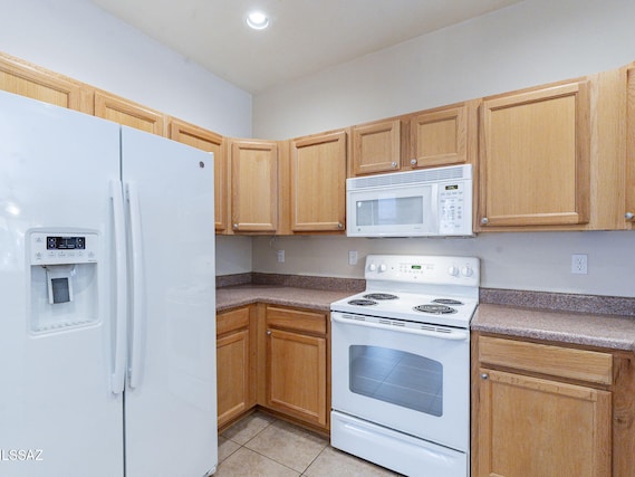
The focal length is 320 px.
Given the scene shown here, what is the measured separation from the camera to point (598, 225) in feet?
5.43

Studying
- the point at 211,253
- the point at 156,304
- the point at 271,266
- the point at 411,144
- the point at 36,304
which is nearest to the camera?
the point at 36,304

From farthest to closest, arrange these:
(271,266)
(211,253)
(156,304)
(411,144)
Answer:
(271,266), (411,144), (211,253), (156,304)

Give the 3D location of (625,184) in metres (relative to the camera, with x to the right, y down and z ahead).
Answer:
(1.44, -0.25, 1.58)

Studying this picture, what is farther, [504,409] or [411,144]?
[411,144]

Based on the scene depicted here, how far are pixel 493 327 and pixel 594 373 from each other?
392 mm

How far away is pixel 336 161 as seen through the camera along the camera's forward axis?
2.37 meters

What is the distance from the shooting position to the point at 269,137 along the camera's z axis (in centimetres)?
305

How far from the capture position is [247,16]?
204 cm

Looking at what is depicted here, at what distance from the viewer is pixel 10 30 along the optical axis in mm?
1605

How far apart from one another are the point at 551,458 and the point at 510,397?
0.92ft

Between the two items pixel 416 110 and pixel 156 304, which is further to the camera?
pixel 416 110

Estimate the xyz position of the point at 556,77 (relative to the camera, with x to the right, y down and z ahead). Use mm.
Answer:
(1377, -930, 1940)

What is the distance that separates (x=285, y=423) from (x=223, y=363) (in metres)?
0.69

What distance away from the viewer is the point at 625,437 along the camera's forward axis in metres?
1.39

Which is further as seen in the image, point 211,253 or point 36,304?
point 211,253

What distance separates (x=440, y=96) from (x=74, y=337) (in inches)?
97.1

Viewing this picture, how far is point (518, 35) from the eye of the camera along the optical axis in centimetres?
204

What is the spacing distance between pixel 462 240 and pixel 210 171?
1684 mm

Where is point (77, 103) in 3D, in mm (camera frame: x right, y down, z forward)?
(-1233, -693, 1603)

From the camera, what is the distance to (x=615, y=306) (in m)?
1.84

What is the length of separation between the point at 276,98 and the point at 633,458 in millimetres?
3198

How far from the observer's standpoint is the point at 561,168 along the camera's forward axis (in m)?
1.71
